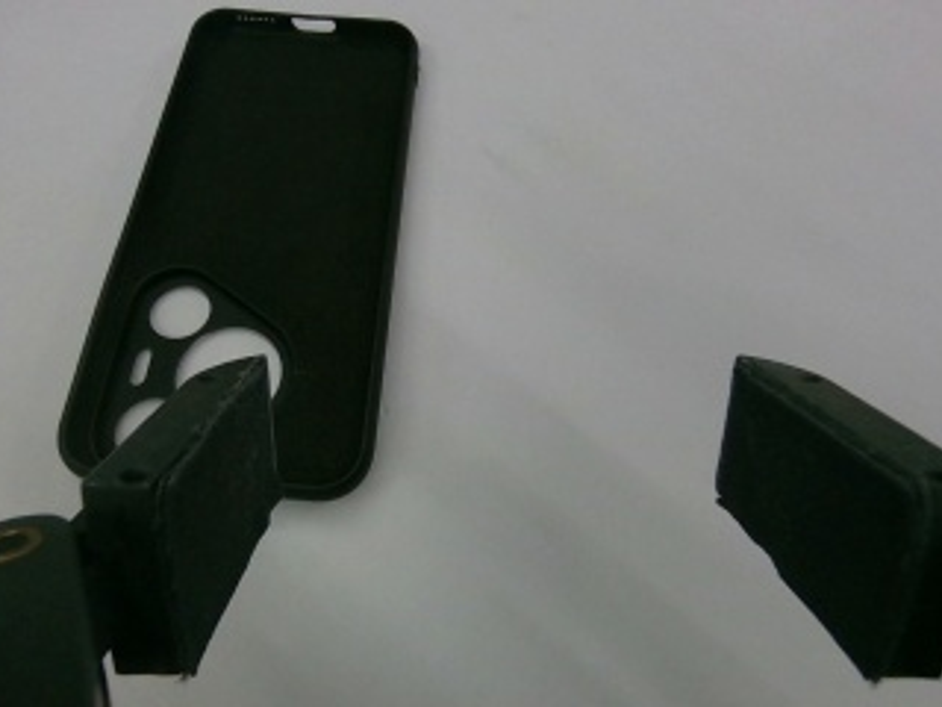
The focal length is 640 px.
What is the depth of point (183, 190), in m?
0.199
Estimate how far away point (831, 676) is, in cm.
15.3
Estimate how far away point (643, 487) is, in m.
0.169
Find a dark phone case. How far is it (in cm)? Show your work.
Position in the image: (260, 225)
Endpoints: (124, 234), (390, 265)
Size in pixels = √((390 - 124)² + (265 - 234)²) = 268 px
True size ≈ 8.0 cm
Distance from the camera = focal length · true size / size in pixels = 640 · 8.0 / 268 = 19.1 cm
